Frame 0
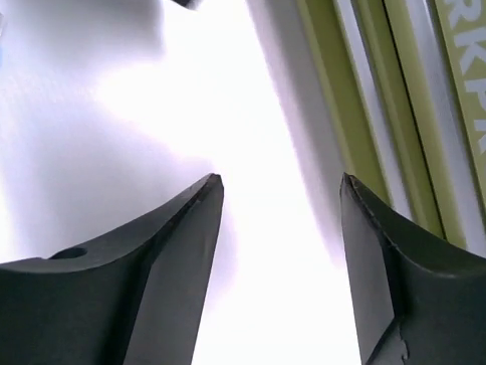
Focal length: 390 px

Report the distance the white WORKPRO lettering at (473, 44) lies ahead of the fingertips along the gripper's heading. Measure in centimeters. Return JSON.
{"estimate_cm": 3.5}

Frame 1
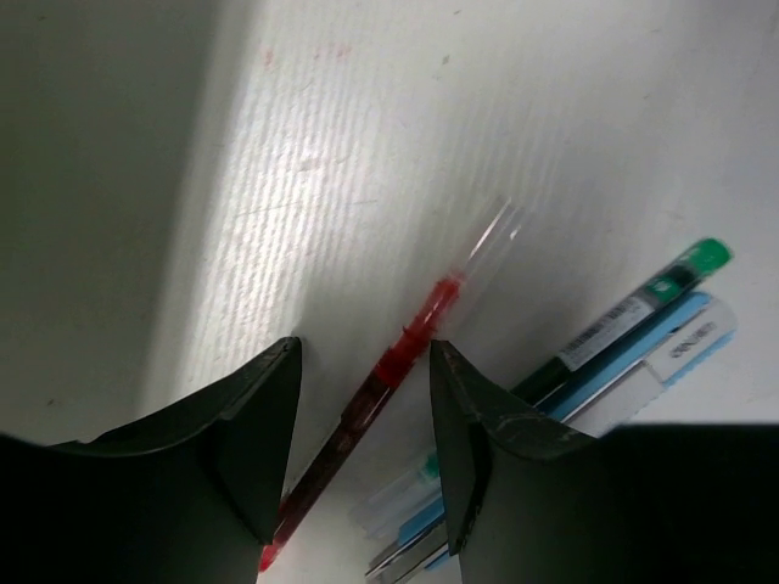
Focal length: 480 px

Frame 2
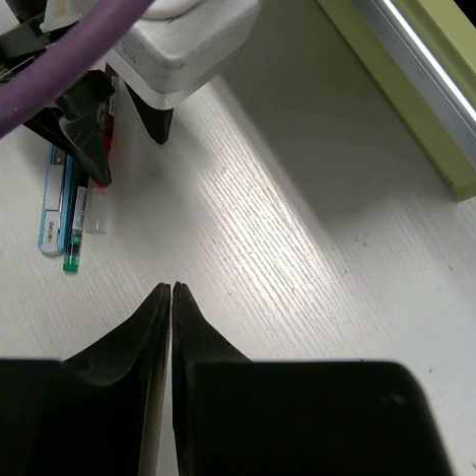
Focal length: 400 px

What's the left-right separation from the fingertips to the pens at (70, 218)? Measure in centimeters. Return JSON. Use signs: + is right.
{"right_cm": -7.6}

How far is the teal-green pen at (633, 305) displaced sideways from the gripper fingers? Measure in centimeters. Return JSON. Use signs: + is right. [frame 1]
{"right_cm": 8.2}

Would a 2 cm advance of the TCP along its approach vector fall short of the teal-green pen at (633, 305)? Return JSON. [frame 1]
{"estimate": false}

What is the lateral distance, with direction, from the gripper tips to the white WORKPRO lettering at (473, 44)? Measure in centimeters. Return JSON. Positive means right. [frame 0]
{"right_cm": 6.9}

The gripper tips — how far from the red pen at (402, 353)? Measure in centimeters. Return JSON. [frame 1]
{"estimate_cm": 1.2}

